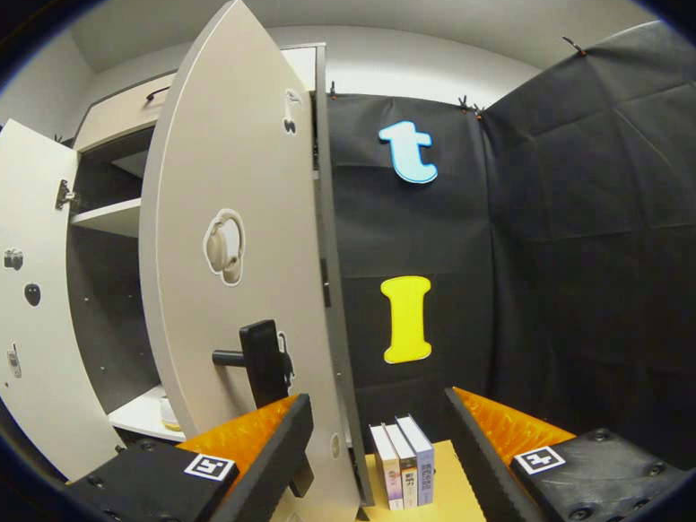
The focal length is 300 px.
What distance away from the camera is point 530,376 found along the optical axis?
2.468ft

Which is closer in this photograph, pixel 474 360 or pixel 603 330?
pixel 603 330

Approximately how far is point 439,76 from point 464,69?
0.615 ft

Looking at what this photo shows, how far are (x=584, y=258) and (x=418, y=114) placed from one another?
84.8cm

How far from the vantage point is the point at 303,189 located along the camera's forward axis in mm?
333

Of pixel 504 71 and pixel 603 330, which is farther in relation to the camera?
pixel 504 71

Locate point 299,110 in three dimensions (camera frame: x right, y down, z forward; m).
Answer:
(-0.069, -0.229, 0.335)

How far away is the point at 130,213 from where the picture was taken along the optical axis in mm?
416

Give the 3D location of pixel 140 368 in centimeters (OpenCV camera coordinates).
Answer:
(-52.8, 29.8, 53.6)

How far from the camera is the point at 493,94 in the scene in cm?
104.4

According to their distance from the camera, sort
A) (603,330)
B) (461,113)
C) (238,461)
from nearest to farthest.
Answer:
(238,461) → (603,330) → (461,113)

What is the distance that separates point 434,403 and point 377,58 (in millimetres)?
1666

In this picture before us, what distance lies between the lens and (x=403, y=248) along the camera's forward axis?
93.0 centimetres

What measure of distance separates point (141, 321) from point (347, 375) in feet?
1.955

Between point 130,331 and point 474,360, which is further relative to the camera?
point 474,360

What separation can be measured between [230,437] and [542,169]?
991 mm

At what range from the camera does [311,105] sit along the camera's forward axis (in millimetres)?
385

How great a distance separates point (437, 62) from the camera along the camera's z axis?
103.5 centimetres

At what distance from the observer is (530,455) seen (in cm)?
5.7

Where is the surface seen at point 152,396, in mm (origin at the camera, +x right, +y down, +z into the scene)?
(-486, 367, 505)

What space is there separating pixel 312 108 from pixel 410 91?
886 mm

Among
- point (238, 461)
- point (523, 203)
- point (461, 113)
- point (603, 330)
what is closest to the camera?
point (238, 461)

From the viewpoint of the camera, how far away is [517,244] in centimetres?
85.6
